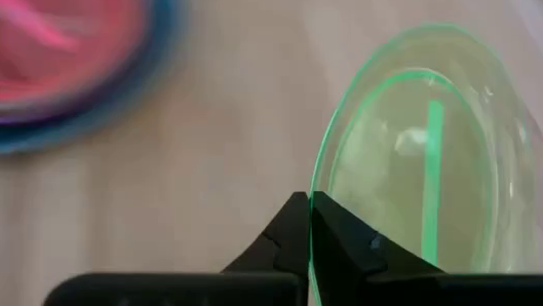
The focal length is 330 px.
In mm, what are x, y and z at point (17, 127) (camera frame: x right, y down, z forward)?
(-173, -17, 225)

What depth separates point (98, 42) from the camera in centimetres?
24.6

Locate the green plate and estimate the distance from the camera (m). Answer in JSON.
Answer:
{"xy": [427, 161], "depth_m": 0.267}

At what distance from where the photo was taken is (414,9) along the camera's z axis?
0.326 metres

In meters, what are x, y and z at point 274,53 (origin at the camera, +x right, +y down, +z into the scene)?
(0.003, -0.087, 0.290)

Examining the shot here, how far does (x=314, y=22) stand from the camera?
0.308 meters

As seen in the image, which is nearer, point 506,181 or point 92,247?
point 92,247

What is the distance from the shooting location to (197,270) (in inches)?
8.69

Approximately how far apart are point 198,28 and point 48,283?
22.3 cm

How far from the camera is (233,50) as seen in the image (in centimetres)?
28.7

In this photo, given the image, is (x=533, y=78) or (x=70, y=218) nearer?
(x=70, y=218)

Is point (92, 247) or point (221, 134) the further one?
point (221, 134)

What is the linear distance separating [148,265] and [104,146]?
9.3 centimetres

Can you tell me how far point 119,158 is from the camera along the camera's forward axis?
0.243 meters

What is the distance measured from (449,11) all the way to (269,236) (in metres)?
0.353

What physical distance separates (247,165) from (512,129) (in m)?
0.233

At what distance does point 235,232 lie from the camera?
23.2 cm

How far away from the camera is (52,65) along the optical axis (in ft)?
0.789
